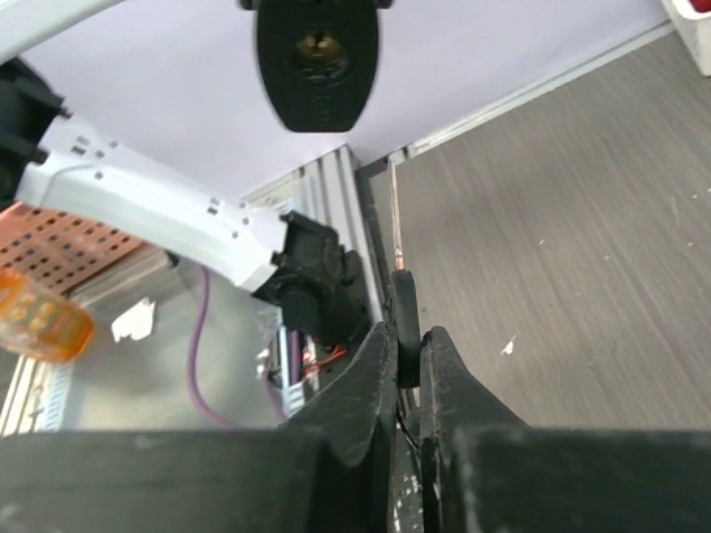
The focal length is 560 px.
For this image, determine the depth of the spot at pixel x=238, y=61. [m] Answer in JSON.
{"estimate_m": 0.720}
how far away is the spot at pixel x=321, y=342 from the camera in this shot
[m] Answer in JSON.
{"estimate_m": 0.589}
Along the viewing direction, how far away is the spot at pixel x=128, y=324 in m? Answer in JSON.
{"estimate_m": 0.817}
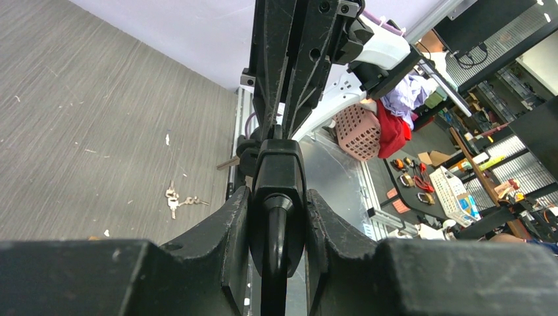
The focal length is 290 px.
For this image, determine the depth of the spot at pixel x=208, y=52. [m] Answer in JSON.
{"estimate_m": 0.782}
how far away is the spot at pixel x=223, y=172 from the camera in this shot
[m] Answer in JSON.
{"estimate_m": 0.655}
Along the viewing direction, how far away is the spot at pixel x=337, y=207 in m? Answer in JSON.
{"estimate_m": 0.850}
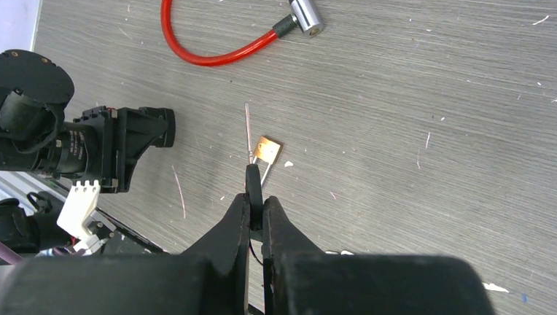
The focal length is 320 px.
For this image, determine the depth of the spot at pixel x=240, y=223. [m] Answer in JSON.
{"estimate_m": 0.102}
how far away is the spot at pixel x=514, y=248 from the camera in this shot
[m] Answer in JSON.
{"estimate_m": 0.298}
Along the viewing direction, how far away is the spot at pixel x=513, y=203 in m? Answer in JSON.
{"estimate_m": 0.299}
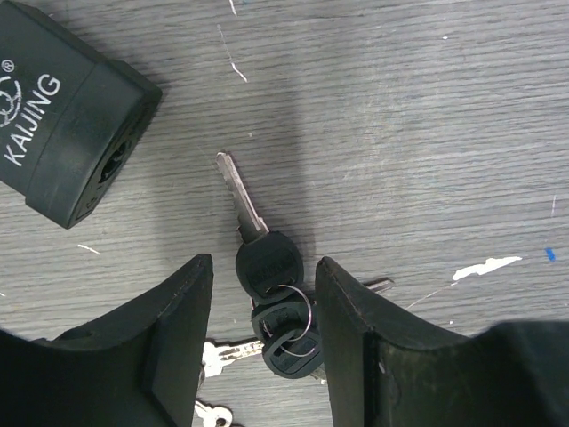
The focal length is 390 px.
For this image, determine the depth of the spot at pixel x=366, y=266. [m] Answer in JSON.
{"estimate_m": 0.166}
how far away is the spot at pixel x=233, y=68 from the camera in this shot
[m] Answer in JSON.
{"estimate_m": 0.135}
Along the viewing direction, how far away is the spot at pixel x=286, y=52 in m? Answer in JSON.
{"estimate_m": 0.134}
